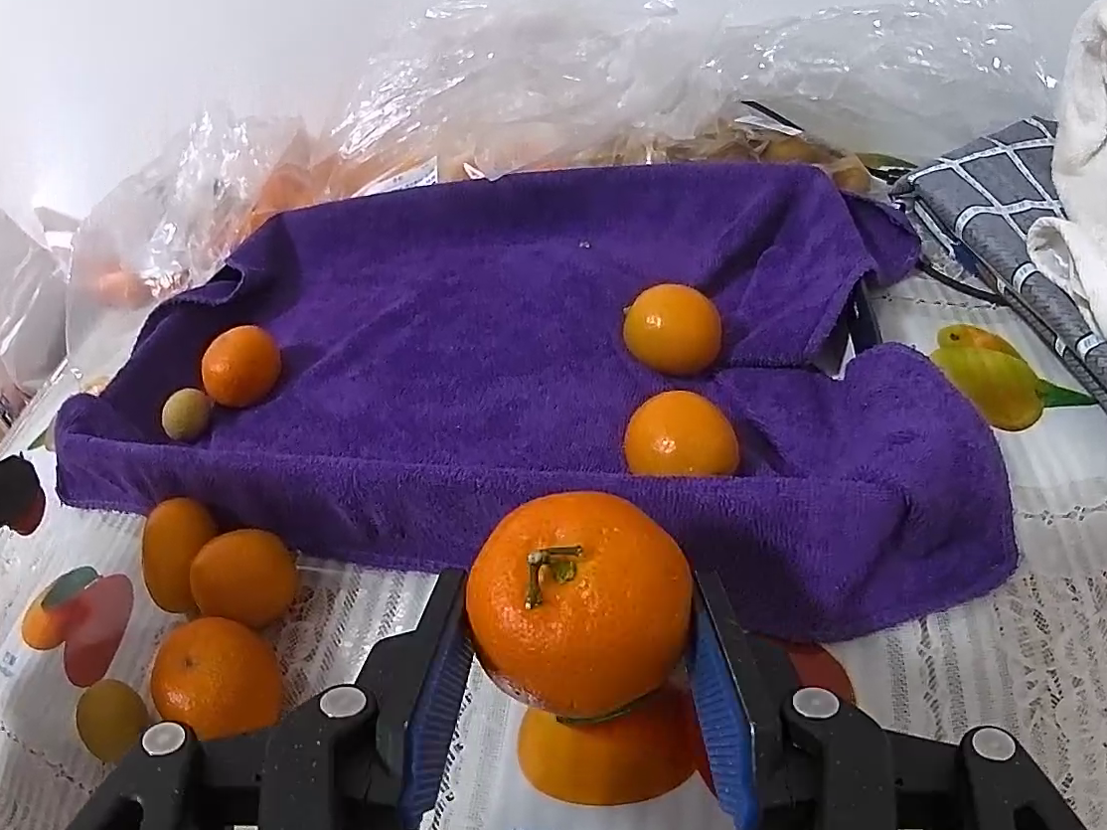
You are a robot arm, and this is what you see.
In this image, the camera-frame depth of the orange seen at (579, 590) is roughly 9.6cm.
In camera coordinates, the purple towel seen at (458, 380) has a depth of 23.9cm.
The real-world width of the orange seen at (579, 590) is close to 3.9cm.
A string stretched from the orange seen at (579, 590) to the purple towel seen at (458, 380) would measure 15.8cm.
